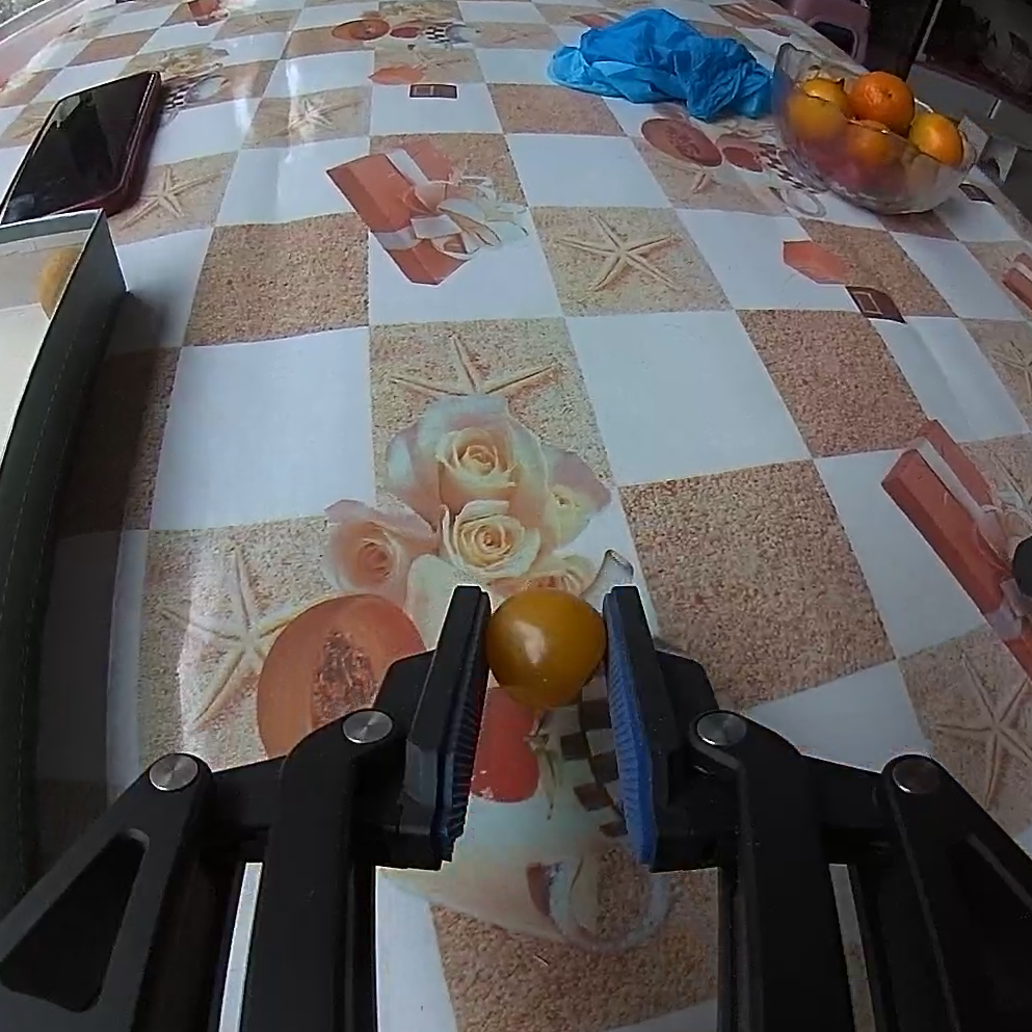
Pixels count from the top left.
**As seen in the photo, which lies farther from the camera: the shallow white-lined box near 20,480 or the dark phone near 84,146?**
dark phone

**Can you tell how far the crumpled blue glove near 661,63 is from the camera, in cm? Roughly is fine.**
32

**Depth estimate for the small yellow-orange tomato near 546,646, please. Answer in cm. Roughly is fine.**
11

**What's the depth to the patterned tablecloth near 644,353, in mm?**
204

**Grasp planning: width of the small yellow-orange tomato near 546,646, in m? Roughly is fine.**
0.02

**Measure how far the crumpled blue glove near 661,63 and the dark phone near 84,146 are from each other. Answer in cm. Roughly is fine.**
32

